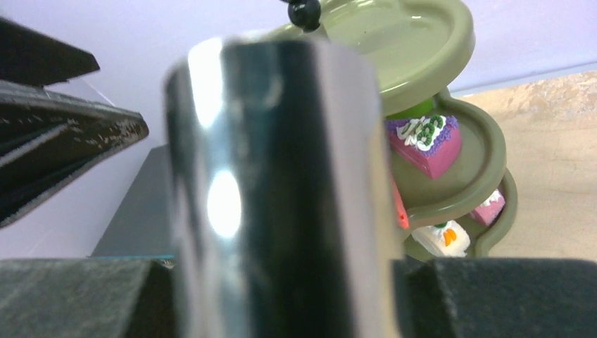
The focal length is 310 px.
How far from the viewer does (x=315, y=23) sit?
21.4 centimetres

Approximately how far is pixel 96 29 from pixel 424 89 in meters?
0.64

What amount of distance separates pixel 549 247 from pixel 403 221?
19.8 centimetres

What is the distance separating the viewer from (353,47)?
0.24 meters

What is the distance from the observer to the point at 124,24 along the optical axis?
21.43 inches

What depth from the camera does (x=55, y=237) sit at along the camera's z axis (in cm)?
59.4

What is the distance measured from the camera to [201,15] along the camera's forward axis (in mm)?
503

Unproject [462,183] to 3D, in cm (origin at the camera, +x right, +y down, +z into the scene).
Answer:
(13.0, 0.8, 25.1)

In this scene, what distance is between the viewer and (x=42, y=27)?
585 millimetres

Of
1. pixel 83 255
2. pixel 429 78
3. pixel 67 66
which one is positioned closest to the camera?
pixel 429 78

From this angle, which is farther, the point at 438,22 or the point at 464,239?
the point at 464,239

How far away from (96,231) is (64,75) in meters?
0.57

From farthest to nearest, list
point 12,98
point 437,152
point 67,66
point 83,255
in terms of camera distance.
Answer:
point 83,255 → point 437,152 → point 67,66 → point 12,98

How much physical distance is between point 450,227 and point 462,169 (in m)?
0.09

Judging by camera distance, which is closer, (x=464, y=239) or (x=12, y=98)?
(x=12, y=98)

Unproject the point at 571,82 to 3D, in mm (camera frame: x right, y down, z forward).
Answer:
(360, -124, 407)

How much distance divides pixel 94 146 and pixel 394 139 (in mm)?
231

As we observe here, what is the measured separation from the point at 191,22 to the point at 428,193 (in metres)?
0.48

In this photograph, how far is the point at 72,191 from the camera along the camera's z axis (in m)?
0.63

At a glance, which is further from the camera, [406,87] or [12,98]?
[406,87]

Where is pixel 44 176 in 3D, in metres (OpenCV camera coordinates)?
(-0.116, 0.001, 0.135)

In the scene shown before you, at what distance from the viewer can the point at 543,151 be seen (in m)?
0.37

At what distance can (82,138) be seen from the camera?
13.9 cm
